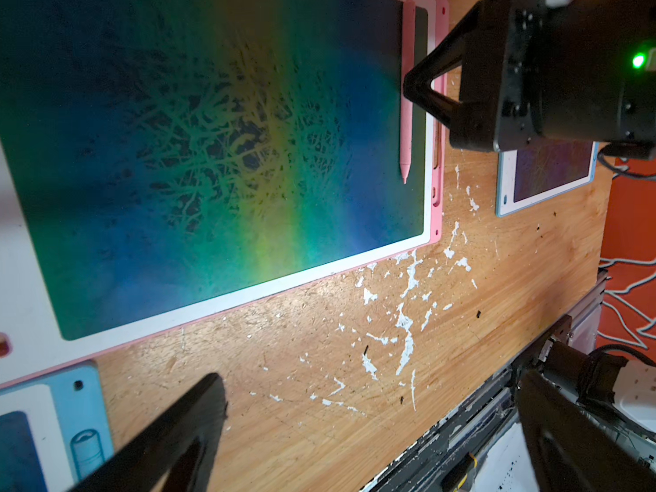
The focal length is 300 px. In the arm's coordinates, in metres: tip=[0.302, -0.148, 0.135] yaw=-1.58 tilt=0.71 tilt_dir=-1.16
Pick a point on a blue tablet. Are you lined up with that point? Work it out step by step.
Blue tablet: at (61, 416)
Where the gripper would land if lowered straight down: (258, 278)
Offset right in the picture ≈ -0.093 m
Offset up in the picture ≈ -0.042 m
Picture right, in the arm's axes = (cos(yaw), sin(yaw)) = (cos(-1.58), sin(-1.58)) = (-0.009, -1.000)
Picture up, in the arm's axes = (-sin(yaw), cos(yaw)) = (1.000, -0.009)
Move = offset right * picture right + offset up * picture up = -0.093 * (-0.009, -1.000) + (-0.042) * (1.000, -0.009) = (-0.041, 0.093) m
New position = tip + move = (0.302, -0.148) + (-0.041, 0.093) = (0.261, -0.055) m
Distance to move = sqrt((-0.041)^2 + 0.093^2) = 0.102 m
Lined up (within 0.02 m)? 0.102 >= 0.02, so no
